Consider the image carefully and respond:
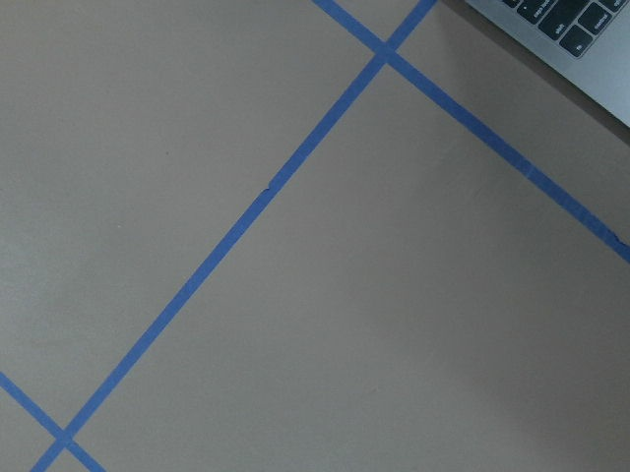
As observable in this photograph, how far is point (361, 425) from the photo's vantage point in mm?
352

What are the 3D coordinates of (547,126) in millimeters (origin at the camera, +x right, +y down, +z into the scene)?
(167, -80, 327)

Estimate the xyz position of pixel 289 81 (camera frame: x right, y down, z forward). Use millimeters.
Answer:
(-19, -119, 346)

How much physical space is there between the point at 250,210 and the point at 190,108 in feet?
0.304

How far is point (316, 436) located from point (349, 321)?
9.5cm

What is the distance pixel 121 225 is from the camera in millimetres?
366

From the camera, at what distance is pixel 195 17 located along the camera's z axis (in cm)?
35.2

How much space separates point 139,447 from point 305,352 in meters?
0.160

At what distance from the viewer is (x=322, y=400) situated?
0.354 meters

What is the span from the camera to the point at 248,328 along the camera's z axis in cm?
35.8

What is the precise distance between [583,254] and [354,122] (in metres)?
0.191

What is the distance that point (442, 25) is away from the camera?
1.090 ft

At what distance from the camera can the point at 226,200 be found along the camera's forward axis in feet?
1.166

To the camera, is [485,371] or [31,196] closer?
[485,371]

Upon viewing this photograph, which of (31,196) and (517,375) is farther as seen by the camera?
(31,196)

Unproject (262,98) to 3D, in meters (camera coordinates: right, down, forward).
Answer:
(-0.040, -0.106, 0.349)

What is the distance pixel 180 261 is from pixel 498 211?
9.64 inches

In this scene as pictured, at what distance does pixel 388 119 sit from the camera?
33.9 cm

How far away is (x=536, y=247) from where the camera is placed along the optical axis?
1.087 feet

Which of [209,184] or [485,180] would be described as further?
[209,184]

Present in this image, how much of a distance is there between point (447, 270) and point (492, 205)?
0.058m
